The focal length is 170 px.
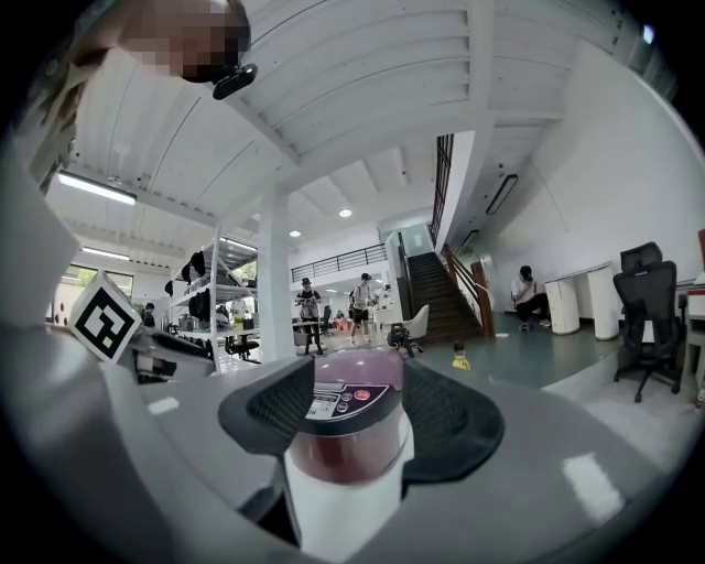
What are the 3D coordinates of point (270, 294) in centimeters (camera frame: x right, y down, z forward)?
(-80.0, 15.5, 141.2)

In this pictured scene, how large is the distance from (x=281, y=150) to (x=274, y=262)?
3.726ft

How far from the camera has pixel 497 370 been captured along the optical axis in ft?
4.01

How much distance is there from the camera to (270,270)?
1.46m

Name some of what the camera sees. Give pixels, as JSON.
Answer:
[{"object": "rice cooker", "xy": [349, 452]}]

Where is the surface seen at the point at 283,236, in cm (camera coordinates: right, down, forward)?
(-81.0, -45.6, 169.6)

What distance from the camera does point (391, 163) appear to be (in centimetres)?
524.3

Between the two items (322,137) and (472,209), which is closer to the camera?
(322,137)

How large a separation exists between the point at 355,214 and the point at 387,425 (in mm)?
7704

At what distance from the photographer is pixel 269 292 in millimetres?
1418

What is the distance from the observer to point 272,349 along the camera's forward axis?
1.32 m

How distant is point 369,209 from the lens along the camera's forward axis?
705.9cm

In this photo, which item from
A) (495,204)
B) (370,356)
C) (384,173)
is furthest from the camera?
(384,173)

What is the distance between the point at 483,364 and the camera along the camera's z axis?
4.831 feet

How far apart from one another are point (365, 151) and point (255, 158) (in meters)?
1.25

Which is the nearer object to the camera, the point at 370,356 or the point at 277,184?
the point at 370,356

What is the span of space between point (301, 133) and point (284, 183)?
58.4 centimetres

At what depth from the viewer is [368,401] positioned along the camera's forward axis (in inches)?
8.33
